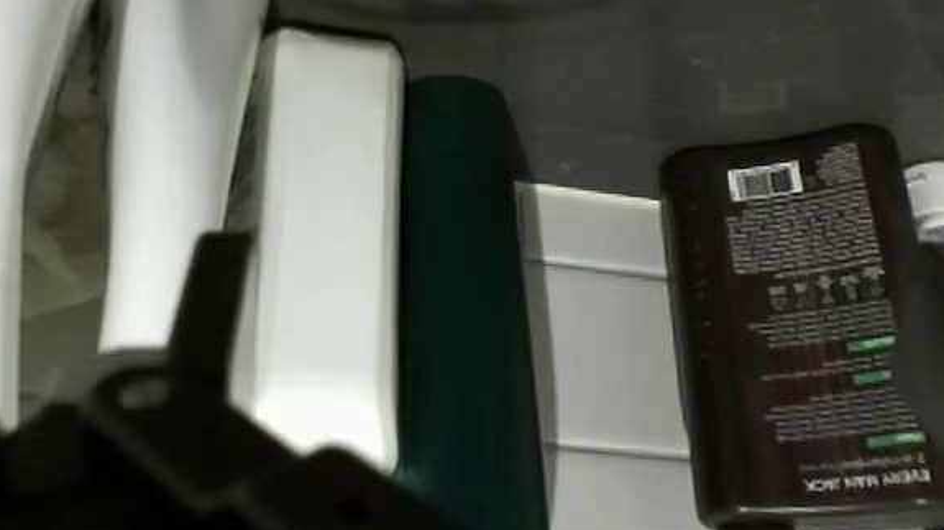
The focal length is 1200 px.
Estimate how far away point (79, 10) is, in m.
0.300
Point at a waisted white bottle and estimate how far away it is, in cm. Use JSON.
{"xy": [186, 94], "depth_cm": 32.0}
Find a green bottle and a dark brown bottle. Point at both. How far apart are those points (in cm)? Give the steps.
Green bottle: pixel (467, 291), depth ≈ 37.5 cm
Dark brown bottle: pixel (797, 340), depth ≈ 41.2 cm
Offset across the image ≈ 11.8 cm
Depth offset = 41.2 - 37.5 = 3.7 cm
Total distance = √(offset across the image² + depth offset²) = √(11.8² + 3.7²) = 12.4 cm
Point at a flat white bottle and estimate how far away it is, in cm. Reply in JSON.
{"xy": [327, 223], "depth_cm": 35.9}
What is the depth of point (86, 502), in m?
0.111
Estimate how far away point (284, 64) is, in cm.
37.7
